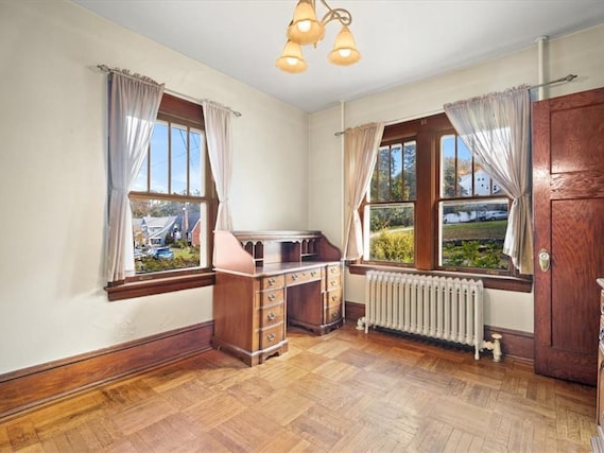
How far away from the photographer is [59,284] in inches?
89.2

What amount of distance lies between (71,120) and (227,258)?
166 centimetres

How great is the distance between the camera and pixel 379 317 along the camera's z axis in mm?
3476

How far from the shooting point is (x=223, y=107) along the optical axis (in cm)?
327

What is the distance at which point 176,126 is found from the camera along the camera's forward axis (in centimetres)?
304

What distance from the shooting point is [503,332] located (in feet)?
9.43

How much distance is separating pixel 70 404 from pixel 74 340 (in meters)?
0.43

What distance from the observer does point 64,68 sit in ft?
7.51

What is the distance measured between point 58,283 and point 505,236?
3.77 metres

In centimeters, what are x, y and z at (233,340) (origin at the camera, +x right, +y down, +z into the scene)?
(-66, 110, 297)

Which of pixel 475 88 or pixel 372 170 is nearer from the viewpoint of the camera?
pixel 475 88

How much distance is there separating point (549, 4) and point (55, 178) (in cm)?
385

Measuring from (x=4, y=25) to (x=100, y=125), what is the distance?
74cm

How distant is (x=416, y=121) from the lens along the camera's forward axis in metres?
3.43

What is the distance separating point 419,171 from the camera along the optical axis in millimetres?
3409

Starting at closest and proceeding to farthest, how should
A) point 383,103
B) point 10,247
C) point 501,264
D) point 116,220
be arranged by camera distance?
point 10,247 < point 116,220 < point 501,264 < point 383,103

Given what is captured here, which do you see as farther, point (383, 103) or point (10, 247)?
point (383, 103)

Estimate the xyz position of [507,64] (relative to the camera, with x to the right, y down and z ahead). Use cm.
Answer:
(196, -154, 285)

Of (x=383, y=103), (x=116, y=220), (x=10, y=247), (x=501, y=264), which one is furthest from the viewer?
(x=383, y=103)

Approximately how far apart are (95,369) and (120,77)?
2312mm

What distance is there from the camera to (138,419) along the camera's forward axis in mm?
2003

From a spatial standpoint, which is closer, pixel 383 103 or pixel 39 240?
pixel 39 240

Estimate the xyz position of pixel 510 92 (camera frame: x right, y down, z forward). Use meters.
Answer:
(1.92, -1.23, 2.77)
